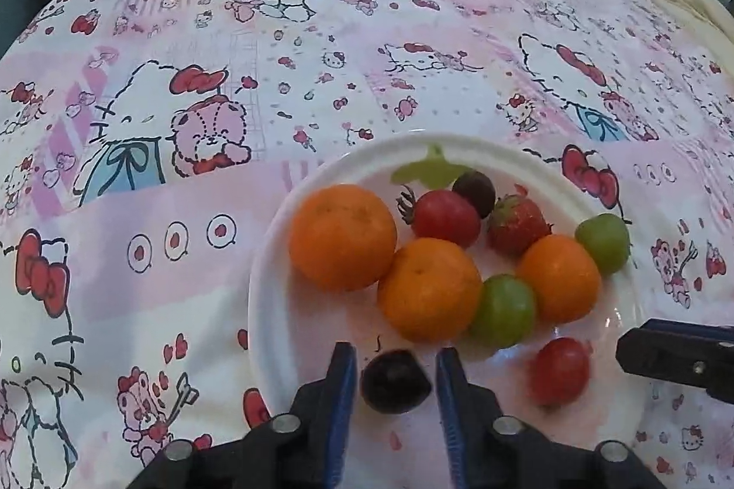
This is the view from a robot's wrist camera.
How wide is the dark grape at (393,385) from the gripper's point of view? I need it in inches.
1.0 in
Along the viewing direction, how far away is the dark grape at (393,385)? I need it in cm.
13.5 cm
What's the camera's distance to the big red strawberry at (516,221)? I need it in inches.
6.8 in
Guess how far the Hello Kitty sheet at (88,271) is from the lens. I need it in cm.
12.3 cm
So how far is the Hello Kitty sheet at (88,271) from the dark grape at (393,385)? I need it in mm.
150 mm
